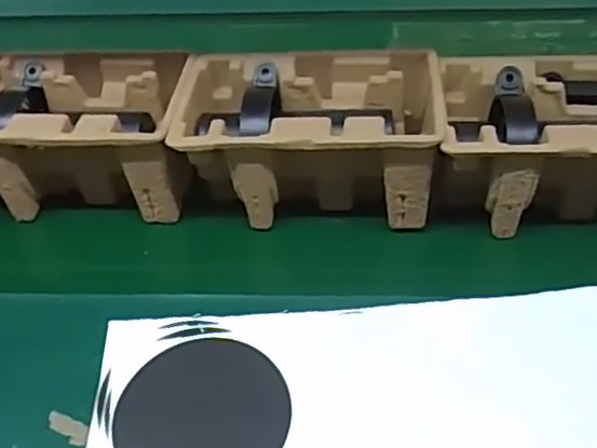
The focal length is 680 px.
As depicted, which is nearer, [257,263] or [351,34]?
[257,263]

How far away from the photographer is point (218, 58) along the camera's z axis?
0.646 metres

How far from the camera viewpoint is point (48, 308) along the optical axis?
0.557 metres

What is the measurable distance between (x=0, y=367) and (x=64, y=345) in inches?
2.01

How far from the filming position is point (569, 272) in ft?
1.960

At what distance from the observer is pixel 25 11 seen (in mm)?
1389

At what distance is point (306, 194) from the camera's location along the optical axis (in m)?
0.621

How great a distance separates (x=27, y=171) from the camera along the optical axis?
0.628 metres

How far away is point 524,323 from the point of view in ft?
1.305

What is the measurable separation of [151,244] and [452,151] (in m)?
0.312

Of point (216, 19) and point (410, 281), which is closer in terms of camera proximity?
point (410, 281)

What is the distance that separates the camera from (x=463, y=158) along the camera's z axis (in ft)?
1.807

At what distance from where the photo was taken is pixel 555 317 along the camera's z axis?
39.8 cm

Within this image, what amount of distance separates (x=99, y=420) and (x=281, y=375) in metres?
0.102

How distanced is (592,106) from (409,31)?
658 mm

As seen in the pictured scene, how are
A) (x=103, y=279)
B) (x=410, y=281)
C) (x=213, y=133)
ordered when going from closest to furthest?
(x=213, y=133) < (x=410, y=281) < (x=103, y=279)

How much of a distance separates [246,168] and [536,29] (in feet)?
2.390

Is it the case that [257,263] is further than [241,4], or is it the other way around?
[241,4]

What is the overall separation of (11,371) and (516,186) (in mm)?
425

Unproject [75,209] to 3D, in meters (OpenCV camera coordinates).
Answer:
(-0.220, -0.014, 0.678)

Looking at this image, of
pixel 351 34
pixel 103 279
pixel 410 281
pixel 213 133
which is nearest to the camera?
pixel 213 133

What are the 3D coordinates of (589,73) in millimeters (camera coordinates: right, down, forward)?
(270, -139, 623)

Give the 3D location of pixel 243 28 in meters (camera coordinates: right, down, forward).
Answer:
(-0.106, -0.379, 1.326)
